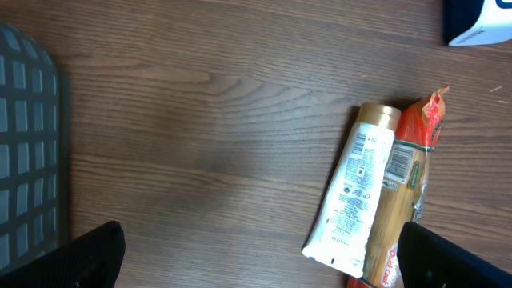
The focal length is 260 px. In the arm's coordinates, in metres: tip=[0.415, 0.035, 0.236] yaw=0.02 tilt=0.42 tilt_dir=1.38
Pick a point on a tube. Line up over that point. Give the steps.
Tube: at (334, 246)
Spot straight below the gripper: (238, 163)
Gap right in the image ≈ 0.122 m
Gap up in the image ≈ -0.104 m
Image right, in the arm's axes = (cos(yaw), sin(yaw)) = (cos(0.02), sin(0.02)) = (1.000, 0.020)
Image up, in the arm's axes = (-sin(yaw), cos(yaw)) = (-0.020, 1.000)
Move = gap right × image right + gap up × image up = 0.122 × (1.000, 0.020) + (-0.104) × (-0.020, 1.000) = (0.124, -0.102) m
New position = tip + move = (0.415, 0.035) + (0.124, -0.102) = (0.539, -0.067) m
Length of the move = √(0.124² + (-0.102)²) = 0.161 m
Lined up to begin with (within 0.02 m)? 0.161 ≥ 0.02, so no
